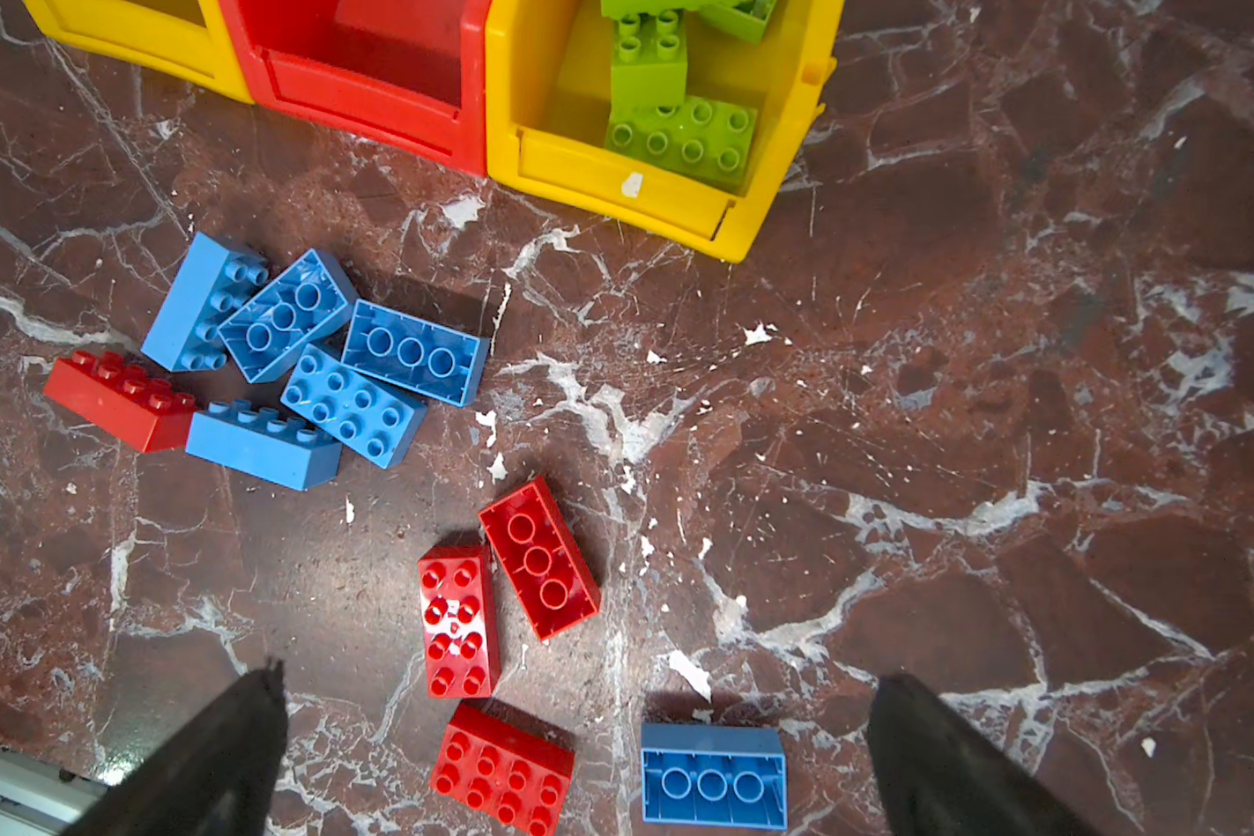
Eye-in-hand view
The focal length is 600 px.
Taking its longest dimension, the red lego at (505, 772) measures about 2.5 inches.
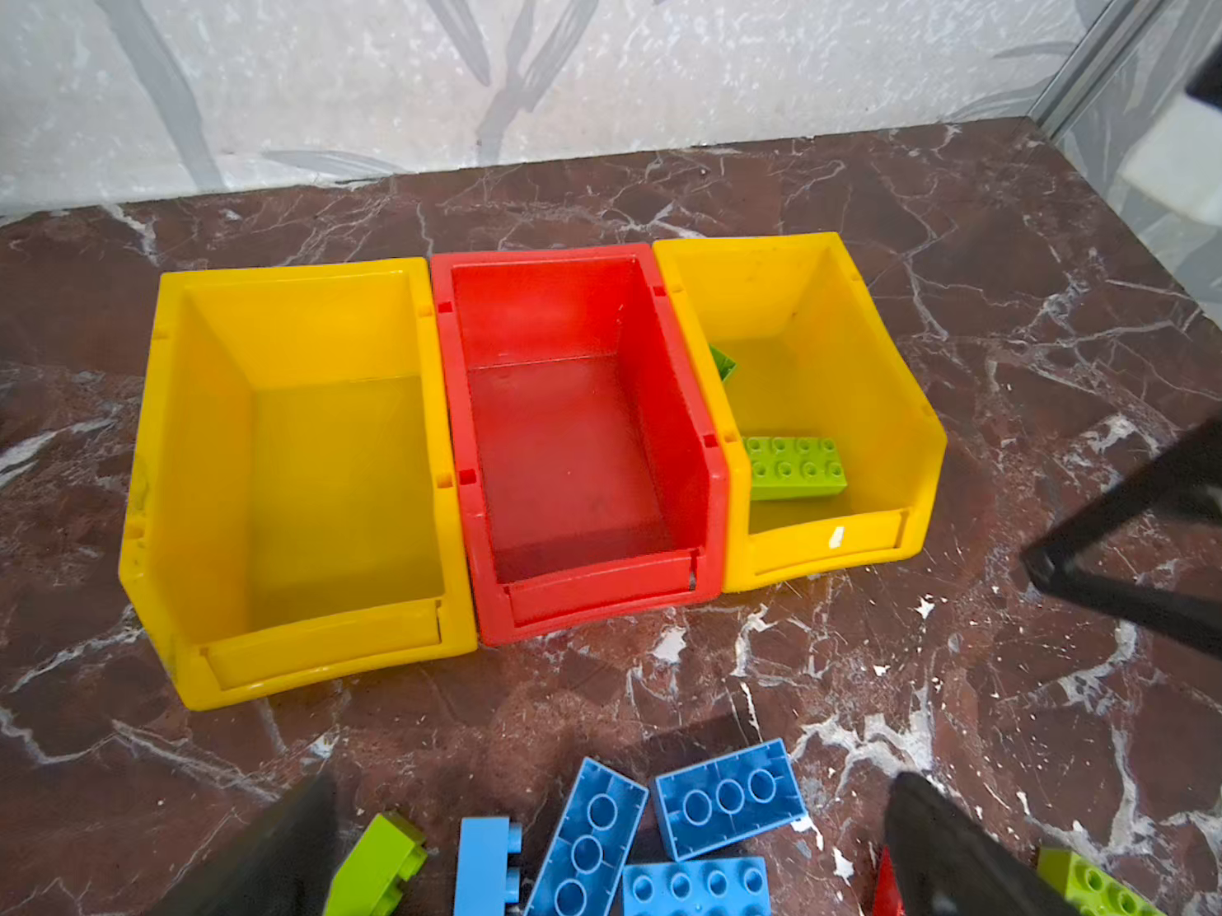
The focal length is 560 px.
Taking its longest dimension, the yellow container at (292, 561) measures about 7.2 inches.
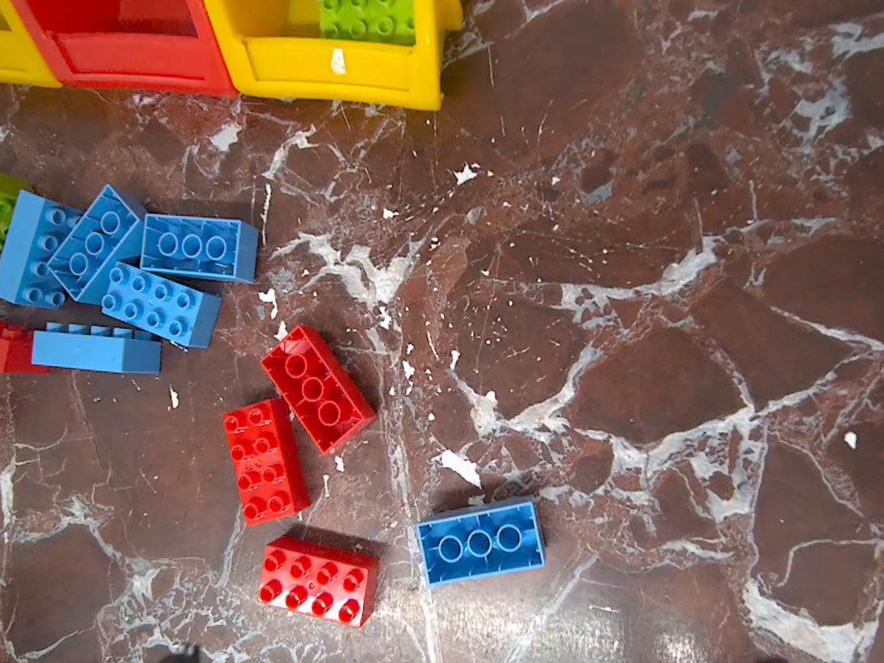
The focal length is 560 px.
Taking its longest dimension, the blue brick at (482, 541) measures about 2.6 inches.
